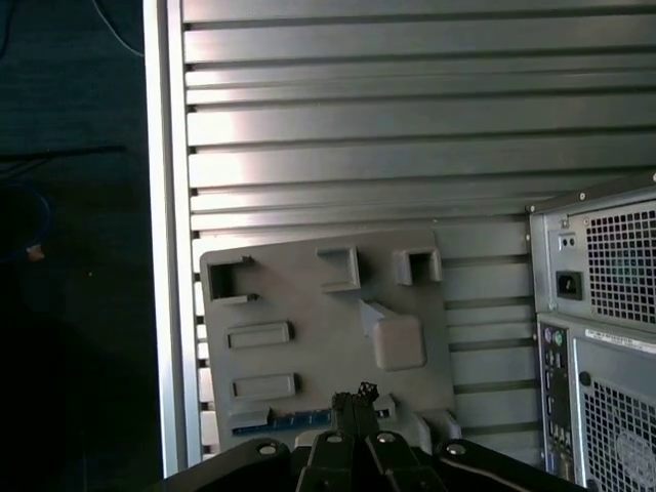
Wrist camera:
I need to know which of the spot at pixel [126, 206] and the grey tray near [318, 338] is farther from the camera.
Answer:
spot at pixel [126, 206]
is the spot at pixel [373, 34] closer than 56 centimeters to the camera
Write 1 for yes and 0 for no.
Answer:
1
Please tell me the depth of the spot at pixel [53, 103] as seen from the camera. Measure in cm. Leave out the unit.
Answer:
120.9
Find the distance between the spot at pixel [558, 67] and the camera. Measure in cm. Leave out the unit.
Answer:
38.9
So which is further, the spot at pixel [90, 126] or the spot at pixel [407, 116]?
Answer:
spot at pixel [90, 126]
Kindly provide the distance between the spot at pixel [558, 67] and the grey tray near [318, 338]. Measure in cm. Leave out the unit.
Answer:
34.7
